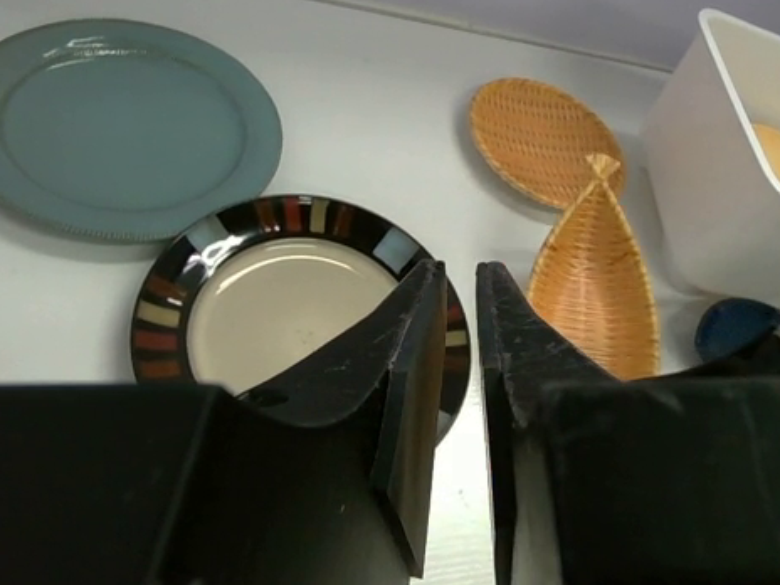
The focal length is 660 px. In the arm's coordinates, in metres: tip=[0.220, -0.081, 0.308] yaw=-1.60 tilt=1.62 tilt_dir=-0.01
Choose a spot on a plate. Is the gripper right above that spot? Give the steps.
Plate: pixel (115, 131)
Spot straight below the gripper: (264, 569)
Error right in the picture ≈ -0.168 m
Error up in the picture ≈ 0.271 m
Picture right, in the arm's axes = (cos(yaw), sin(yaw)) = (cos(-1.60), sin(-1.60)) = (-0.029, -1.000)
Picture up, in the arm's axes = (-sin(yaw), cos(yaw)) = (1.000, -0.029)
Move = error right × picture right + error up × picture up = -0.168 × (-0.029, -1.000) + 0.271 × (1.000, -0.029) = (0.276, 0.160) m
Goal = tip + move = (0.220, -0.081) + (0.276, 0.160) = (0.496, 0.079) m
Distance to move = √(0.276² + 0.160²) = 0.319 m
Lined up (within 0.02 m)? 0.319 ≥ 0.02, so no
